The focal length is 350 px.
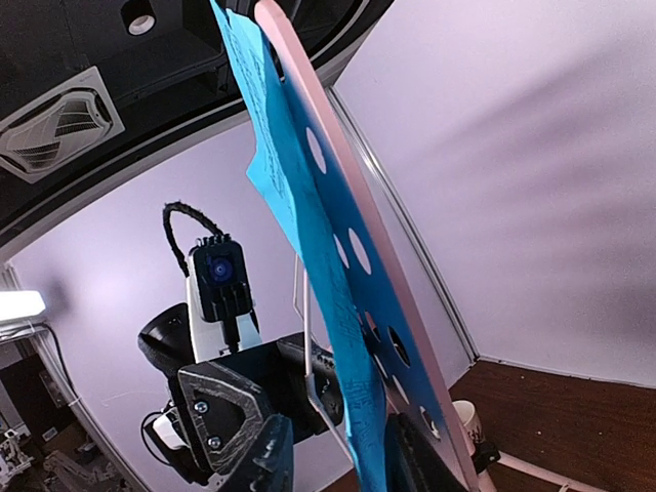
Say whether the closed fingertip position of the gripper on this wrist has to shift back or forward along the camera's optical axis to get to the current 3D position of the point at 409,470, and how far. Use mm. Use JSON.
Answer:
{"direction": "back", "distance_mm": 31}

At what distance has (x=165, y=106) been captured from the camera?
2758 mm

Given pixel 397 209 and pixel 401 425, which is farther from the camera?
pixel 397 209

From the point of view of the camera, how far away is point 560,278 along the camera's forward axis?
1.993ft

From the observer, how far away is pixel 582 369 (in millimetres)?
624

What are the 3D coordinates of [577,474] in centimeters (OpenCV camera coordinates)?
(43.3, 40.8, 41.4)

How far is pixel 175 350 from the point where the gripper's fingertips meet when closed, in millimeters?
213

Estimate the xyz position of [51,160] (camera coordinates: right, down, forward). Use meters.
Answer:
(-2.060, -0.608, 1.921)

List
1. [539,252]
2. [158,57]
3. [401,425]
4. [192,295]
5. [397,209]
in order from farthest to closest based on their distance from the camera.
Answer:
[158,57] → [397,209] → [539,252] → [192,295] → [401,425]

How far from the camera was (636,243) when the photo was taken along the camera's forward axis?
0.425 meters

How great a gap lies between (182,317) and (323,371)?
0.159 metres

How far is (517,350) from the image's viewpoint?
819 mm

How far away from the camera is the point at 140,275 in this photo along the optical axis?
0.749 metres

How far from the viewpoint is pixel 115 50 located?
2147 millimetres

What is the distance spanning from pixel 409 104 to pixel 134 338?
86.2cm

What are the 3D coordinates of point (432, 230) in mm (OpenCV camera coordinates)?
(273, -37, 932)

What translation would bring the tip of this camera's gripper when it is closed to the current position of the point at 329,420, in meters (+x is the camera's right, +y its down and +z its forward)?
(-0.003, 0.035, 0.069)

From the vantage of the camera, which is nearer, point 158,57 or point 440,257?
point 440,257

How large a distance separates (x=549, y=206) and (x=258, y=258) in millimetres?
662

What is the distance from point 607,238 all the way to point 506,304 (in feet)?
1.173

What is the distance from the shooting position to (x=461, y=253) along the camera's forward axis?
34.03 inches

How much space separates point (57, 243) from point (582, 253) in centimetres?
116.4

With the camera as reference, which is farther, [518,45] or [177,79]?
[177,79]

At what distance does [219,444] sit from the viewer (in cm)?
15.9

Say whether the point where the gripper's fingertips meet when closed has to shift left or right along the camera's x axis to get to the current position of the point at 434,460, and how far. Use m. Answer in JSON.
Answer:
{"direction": "right", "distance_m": 0.020}

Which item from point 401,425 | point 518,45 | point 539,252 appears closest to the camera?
point 401,425

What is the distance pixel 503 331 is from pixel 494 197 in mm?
391
